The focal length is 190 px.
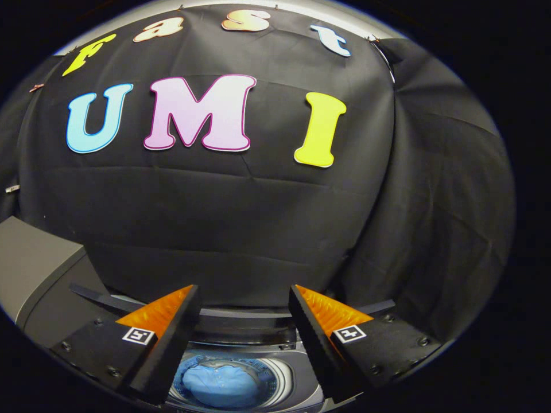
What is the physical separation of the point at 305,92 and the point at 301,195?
427 millimetres

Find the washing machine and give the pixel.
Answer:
[241, 338]

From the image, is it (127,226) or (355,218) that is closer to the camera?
(127,226)

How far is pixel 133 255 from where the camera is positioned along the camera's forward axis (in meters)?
0.591

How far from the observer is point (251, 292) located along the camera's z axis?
796 mm

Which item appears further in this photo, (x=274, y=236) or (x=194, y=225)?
(x=274, y=236)

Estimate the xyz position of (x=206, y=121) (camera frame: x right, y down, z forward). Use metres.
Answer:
(-0.203, -0.307, 0.502)

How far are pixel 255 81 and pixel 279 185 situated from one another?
421mm

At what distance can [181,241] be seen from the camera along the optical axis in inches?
24.68

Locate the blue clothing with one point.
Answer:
(218, 385)

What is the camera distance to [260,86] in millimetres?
494

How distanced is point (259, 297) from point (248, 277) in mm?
176

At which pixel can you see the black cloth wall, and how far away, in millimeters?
(230,229), 655 millimeters

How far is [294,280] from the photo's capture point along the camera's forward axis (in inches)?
32.56

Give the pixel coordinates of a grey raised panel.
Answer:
(23, 258)

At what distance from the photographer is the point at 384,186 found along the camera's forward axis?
71.4 cm

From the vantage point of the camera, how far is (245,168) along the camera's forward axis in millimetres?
590

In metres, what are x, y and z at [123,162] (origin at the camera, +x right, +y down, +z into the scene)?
(-0.506, -0.184, 0.471)

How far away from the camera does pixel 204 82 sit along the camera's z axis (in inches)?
17.53

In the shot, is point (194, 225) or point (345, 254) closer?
point (194, 225)

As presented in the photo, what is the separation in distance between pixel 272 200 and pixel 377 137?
1.770ft
